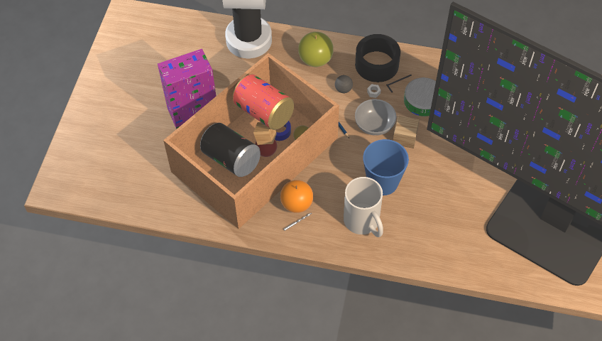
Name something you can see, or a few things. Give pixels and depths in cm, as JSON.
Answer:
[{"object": "mug", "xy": [363, 198], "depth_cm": 187.9}, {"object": "box", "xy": [187, 84], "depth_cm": 189.0}]

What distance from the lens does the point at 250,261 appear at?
268.8 centimetres

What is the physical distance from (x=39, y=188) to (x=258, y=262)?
89.8 centimetres

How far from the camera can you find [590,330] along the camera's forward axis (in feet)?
8.42

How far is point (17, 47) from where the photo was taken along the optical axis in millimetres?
3113

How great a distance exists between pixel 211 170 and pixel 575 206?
0.73m

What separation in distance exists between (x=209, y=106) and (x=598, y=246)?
82.5 cm

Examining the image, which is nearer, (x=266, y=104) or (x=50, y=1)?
(x=266, y=104)

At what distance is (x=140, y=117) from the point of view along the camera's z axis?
2.02 metres

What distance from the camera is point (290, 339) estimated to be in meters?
2.56

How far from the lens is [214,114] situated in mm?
1920

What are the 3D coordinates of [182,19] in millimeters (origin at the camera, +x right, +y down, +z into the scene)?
(-277, -352, 2163)

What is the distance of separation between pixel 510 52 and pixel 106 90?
934mm

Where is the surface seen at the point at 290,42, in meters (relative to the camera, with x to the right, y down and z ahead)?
(-0.024, -0.292, 2.124)

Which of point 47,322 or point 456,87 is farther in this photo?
point 47,322

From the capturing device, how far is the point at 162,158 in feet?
6.44

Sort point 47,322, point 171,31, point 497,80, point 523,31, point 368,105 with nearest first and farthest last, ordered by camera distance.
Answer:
point 497,80, point 368,105, point 171,31, point 47,322, point 523,31

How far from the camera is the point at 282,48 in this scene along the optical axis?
2115 mm
